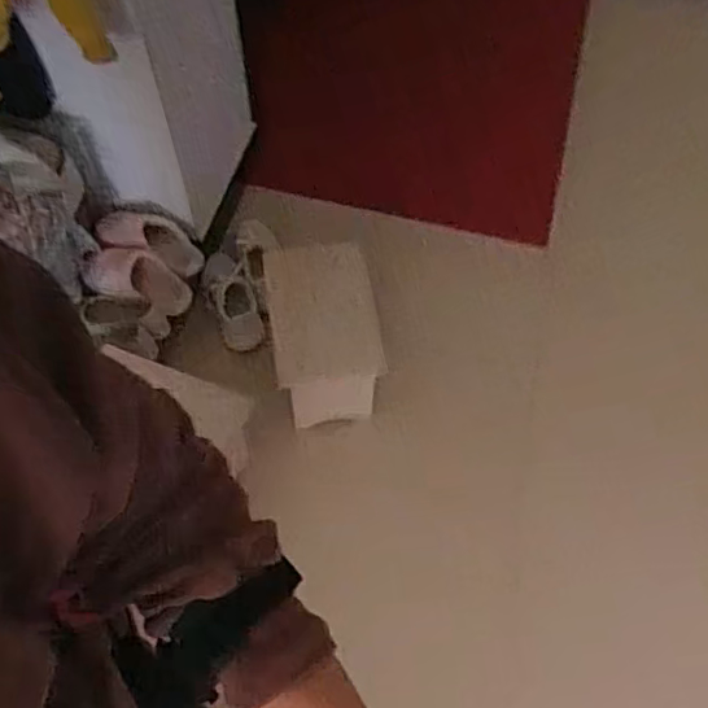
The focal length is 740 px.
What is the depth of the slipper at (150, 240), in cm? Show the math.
Edge pixels: (98, 221), (204, 263)
True span across the view ≈ 24.9 cm
Apparent span = sqrt((204 - 98)^2 + (263 - 221)^2) = 114 px
Distance = focal length * true span / apparent span = 740 * 24.9 / 114 = 161.6 cm
